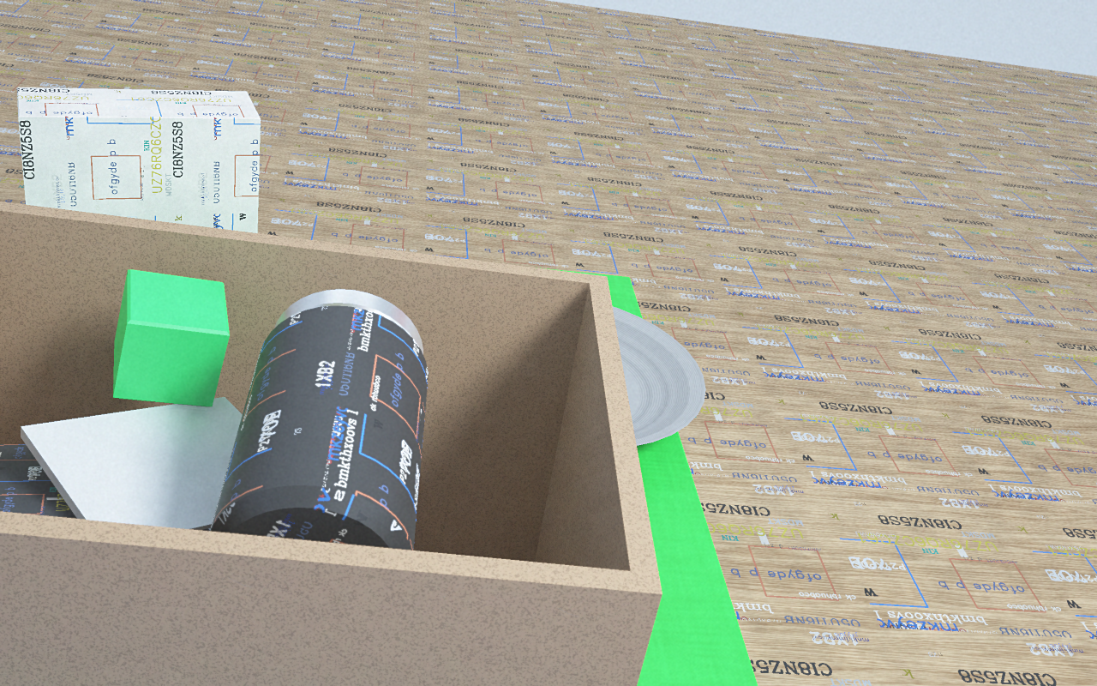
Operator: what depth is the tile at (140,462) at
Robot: ~53.3 cm
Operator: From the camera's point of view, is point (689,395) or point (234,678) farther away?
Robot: point (689,395)
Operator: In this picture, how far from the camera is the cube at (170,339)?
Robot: ~56.1 cm
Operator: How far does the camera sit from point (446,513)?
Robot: ~71.6 cm
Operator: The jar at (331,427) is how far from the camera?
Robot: ~45.8 cm
